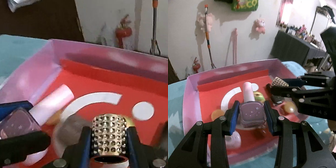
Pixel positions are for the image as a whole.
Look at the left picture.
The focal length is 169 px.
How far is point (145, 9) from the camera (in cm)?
108.2
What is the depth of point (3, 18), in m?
0.749
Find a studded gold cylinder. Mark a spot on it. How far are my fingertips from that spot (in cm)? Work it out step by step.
Where the fingertips would meet: at (109, 135), depth ≈ 12.9 cm
Studded gold cylinder: at (109, 135), depth ≈ 10.6 cm
Ahead = object depth − fingertip depth = 10.6 − 12.9 = -2.3 cm
Right of the fingertips ≈ 0.0 cm
Down from the fingertips ≈ -0.7 cm
Straight-line distance = √(ahead² + right² + down²) = √((-2.3)² + 0.0² + (-0.7)²) = 2.4 cm
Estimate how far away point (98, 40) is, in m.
1.509
